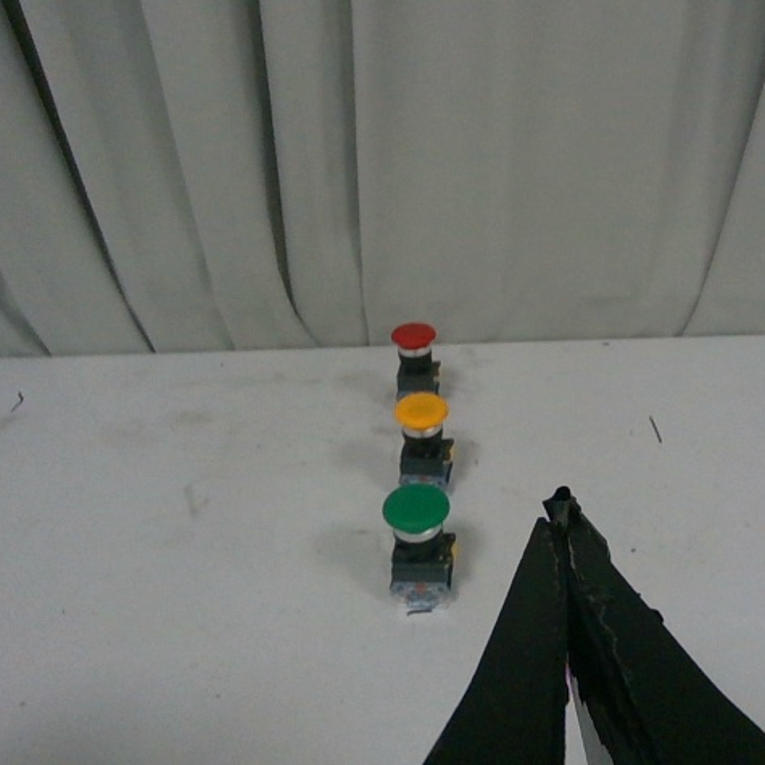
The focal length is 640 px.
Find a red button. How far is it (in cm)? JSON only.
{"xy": [411, 337], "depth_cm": 54.4}
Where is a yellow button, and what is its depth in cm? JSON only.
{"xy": [422, 409], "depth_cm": 45.1}
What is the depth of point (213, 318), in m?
0.65
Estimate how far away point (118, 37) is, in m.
0.49
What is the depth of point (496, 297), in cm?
64.6
